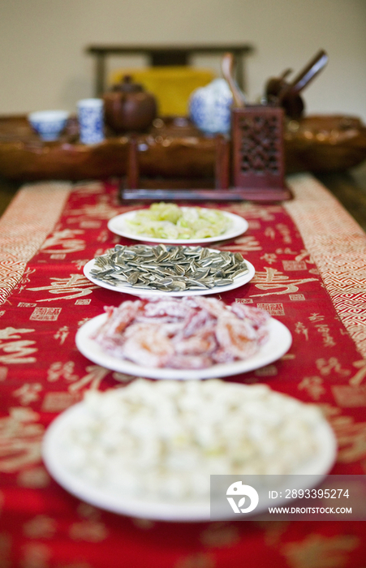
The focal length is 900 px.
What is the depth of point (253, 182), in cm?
145.9
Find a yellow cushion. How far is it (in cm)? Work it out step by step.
Position in the image: (168, 84)
Endpoints: (109, 78), (209, 82)
Size in the image = √((209 − 109)² + (82 − 78)²) = 100 px
Actual size ≈ 34.2 cm
Depth = focal length × actual size ÷ size in the image = 900 × 34.2 ÷ 100 = 307.8 cm
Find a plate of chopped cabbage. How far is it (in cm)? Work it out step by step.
Position in the image: (178, 224)
Endpoints: (108, 224), (247, 225)
Size in the image = √((247 − 108)² + (225 − 224)²) = 139 px
Actual size ≈ 18.8 cm
Depth = focal length × actual size ÷ size in the image = 900 × 18.8 ÷ 139 = 121.7 cm
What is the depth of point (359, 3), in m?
3.273
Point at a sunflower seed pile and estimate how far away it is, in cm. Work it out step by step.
Position in the image: (168, 267)
Endpoints: (95, 267), (247, 268)
Size in the image = √((247 − 95)² + (268 − 267)²) = 152 px
Actual size ≈ 17.3 cm
Depth = focal length × actual size ÷ size in the image = 900 × 17.3 ÷ 152 = 102.4 cm
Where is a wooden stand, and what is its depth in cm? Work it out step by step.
Position in the image: (231, 165)
Endpoints: (121, 196), (282, 148)
Size in the image = √((282 − 121)² + (196 − 148)²) = 168 px
Actual size ≈ 27.2 cm
Depth = focal length × actual size ÷ size in the image = 900 × 27.2 ÷ 168 = 145.7 cm
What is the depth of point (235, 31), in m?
3.291
